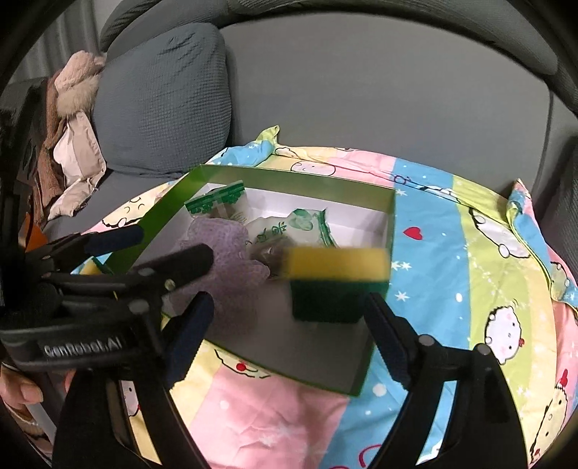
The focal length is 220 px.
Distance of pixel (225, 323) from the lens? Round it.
8 in
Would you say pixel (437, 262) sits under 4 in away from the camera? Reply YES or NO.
NO
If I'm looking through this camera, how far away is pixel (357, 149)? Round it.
16 in
